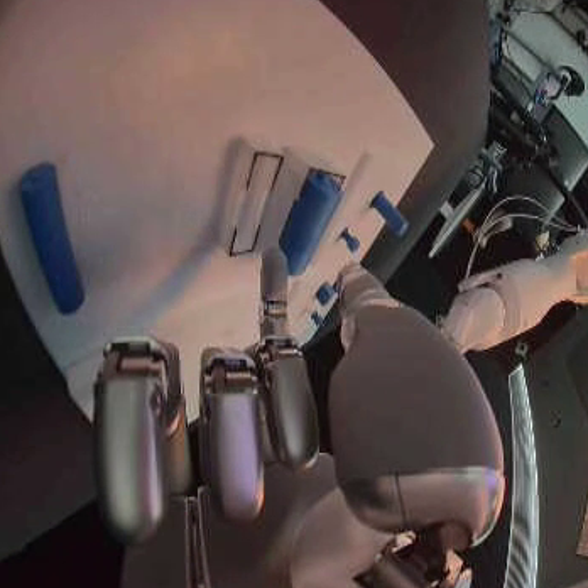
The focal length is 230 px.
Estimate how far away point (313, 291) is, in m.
0.301
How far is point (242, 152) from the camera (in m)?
0.101
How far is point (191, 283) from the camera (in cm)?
13.7
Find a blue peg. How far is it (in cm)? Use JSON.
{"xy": [311, 220], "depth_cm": 13.6}
